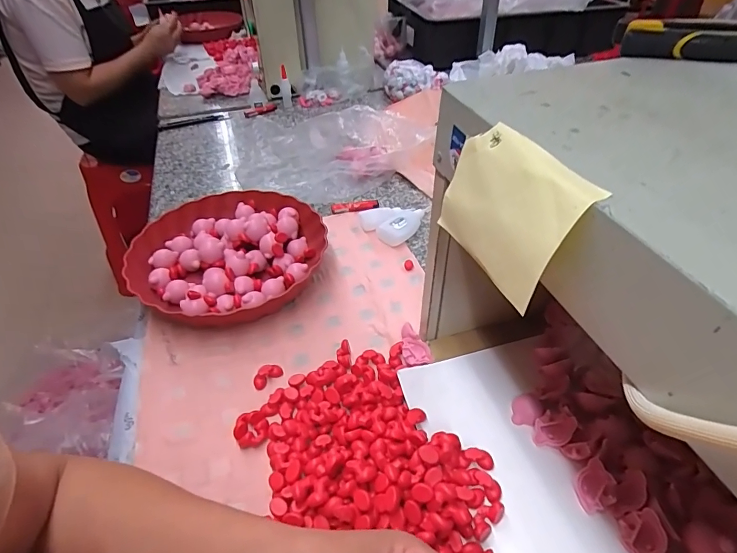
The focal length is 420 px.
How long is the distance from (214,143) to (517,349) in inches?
28.97

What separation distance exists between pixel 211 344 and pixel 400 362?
21.6 centimetres

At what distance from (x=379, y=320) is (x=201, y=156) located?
558 mm

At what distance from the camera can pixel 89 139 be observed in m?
1.32

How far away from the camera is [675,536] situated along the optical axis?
30.1 cm

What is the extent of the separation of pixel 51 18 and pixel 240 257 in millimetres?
1101

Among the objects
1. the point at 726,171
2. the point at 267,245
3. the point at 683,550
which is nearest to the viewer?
the point at 726,171

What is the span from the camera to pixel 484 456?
13.90 inches

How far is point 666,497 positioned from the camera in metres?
0.32

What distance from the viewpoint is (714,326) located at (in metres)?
0.14

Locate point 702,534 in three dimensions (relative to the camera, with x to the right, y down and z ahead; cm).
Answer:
(23.9, 18.5, 29.8)

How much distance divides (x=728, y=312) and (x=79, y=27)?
1.58 metres

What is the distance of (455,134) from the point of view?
0.28 m

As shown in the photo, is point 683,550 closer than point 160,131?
Yes

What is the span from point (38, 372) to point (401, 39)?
134.5 cm

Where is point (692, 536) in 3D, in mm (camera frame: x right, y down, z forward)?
(232, 186, 299)

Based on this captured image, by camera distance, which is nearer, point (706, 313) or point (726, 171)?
point (706, 313)

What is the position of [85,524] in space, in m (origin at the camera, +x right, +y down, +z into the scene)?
(-0.190, 0.166, 0.280)

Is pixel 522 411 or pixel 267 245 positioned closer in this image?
pixel 522 411

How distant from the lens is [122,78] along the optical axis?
121.2 centimetres

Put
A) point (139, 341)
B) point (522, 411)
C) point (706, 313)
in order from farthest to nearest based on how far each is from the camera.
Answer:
point (139, 341)
point (522, 411)
point (706, 313)

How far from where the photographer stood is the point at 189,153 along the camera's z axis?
33.03 inches

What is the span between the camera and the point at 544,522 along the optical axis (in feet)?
1.10
